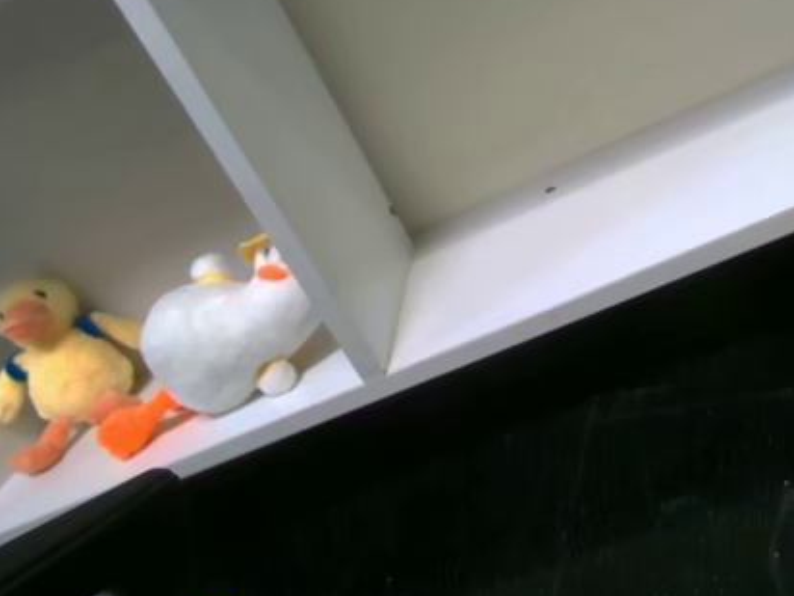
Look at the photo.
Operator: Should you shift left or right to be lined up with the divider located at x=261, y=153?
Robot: left
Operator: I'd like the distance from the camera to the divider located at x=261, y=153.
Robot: ~306 mm
